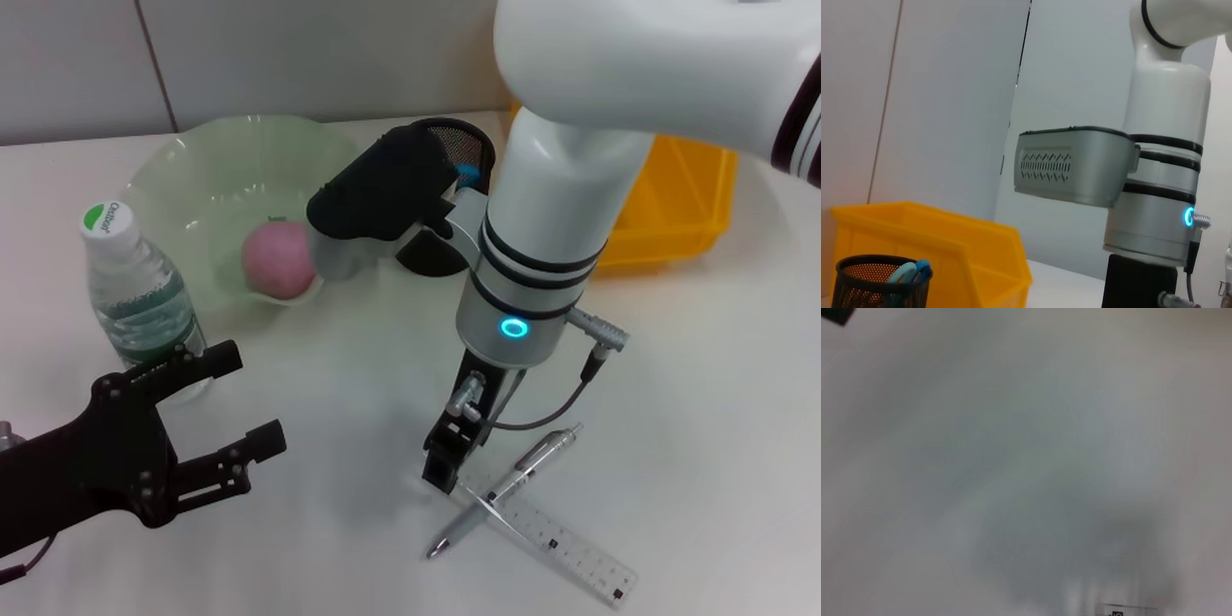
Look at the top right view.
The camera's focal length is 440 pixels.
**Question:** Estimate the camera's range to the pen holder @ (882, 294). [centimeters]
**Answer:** 35.8 cm.

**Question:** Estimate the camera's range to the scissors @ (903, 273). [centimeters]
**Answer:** 37.9 cm.

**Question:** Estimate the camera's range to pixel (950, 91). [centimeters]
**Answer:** 74.6 cm.

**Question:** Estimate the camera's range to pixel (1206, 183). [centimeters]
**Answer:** 254.7 cm.

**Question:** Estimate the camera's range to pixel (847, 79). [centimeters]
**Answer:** 53.9 cm.

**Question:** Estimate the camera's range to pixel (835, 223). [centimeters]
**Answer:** 56.2 cm.

